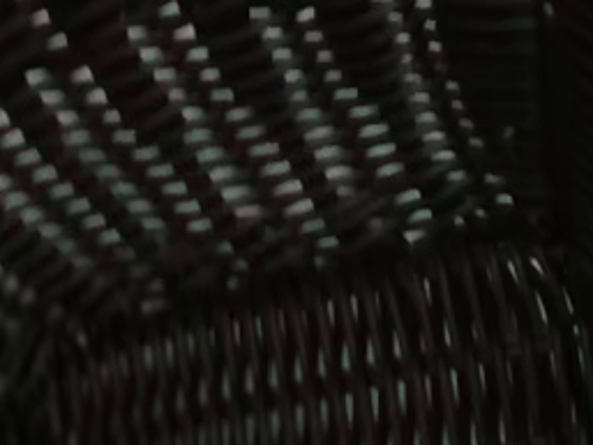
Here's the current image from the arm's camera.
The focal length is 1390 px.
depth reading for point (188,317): 39 cm
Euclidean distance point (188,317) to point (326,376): 4 cm
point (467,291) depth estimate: 38 cm
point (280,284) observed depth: 39 cm
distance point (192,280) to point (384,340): 6 cm
